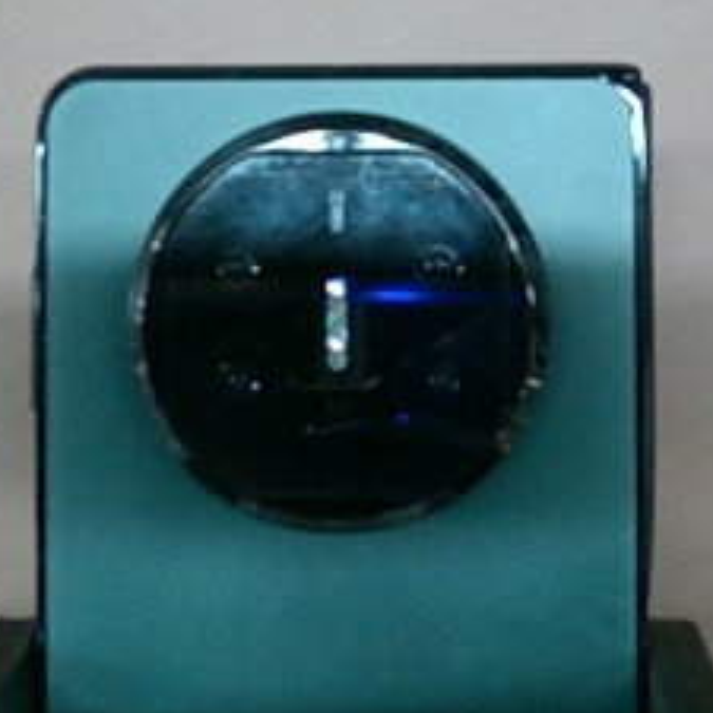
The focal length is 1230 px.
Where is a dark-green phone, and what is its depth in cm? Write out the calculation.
Location: (337, 473)
Opposite edges: (39, 508), (648, 508)
Size in pixels = 648 - 39 = 609 px
Physical size: about 6.8 cm
Depth = focal length * physical size / size in pixels = 1230 * 6.8 / 609 = 13.7 cm
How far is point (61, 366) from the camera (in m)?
0.136
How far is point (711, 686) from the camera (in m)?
0.134
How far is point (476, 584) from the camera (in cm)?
13.5
